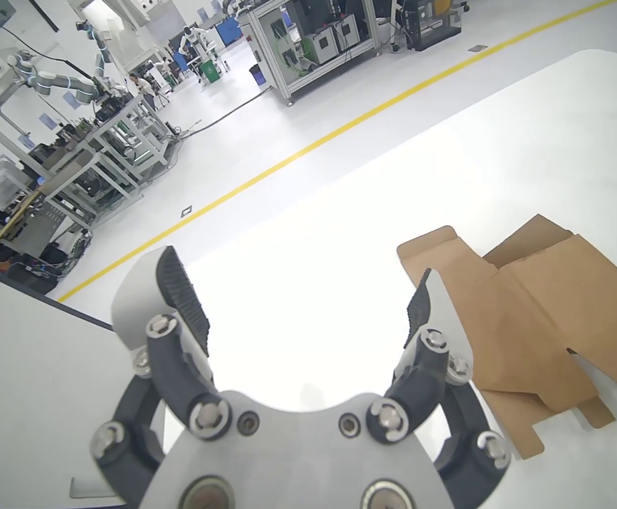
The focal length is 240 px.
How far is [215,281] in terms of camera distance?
446mm

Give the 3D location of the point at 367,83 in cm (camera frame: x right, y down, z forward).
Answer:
(55.7, -160.0, 221.2)

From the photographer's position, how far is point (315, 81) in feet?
9.173

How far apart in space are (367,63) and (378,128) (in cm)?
142.0

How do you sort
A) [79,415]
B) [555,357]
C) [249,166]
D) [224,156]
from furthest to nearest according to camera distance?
1. [224,156]
2. [249,166]
3. [79,415]
4. [555,357]

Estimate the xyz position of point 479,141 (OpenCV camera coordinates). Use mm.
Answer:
(285, -188, 394)

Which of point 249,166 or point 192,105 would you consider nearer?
point 249,166

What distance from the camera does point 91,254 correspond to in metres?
2.555

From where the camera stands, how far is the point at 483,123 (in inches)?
16.29

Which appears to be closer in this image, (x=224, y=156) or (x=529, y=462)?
(x=529, y=462)

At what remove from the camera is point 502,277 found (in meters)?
0.212

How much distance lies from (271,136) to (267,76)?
91.1 centimetres

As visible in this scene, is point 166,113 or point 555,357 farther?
point 166,113

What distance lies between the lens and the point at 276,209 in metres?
1.642

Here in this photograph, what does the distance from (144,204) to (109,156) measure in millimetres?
1044

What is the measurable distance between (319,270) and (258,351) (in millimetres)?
148

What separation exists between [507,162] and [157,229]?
2.571 meters

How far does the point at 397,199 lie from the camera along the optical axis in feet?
1.282

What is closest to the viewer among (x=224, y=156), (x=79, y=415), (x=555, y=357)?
(x=555, y=357)

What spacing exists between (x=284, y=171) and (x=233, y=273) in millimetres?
1593

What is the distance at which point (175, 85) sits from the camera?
7178 millimetres

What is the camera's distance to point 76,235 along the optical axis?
10.289 ft

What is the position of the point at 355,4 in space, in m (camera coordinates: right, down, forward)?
(0.516, -2.735, 2.458)
